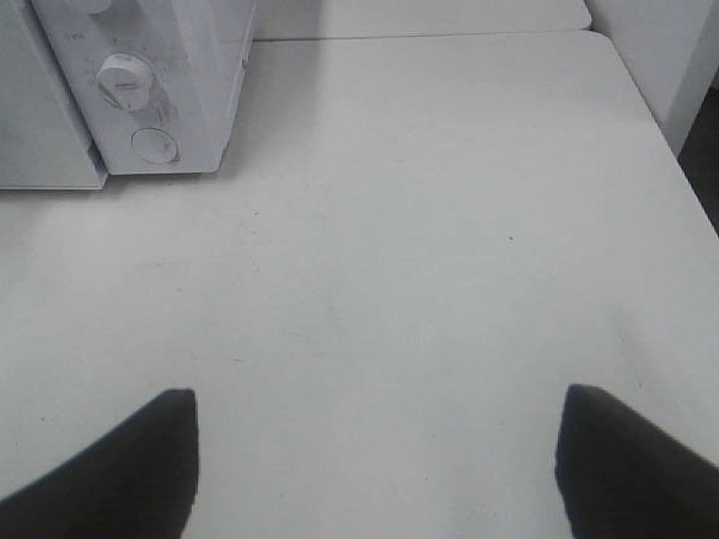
What horizontal-and-vertical displacement aligns the gripper with the microwave at (194, 75) in centimetres?
Left by 13 cm, then up by 4 cm.
